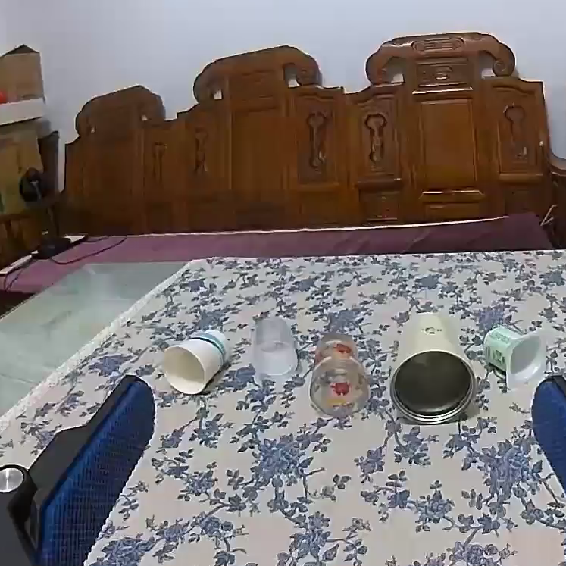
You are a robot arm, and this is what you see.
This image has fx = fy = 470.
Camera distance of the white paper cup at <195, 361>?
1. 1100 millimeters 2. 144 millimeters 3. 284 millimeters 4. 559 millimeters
4
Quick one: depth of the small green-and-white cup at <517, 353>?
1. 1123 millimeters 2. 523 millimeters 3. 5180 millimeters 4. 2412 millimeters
2
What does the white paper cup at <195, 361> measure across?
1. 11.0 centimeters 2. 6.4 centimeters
2
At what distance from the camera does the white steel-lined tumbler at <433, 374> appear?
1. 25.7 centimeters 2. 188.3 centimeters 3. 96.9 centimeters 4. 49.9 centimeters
4
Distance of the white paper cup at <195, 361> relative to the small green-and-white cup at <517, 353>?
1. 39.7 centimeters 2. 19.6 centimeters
1
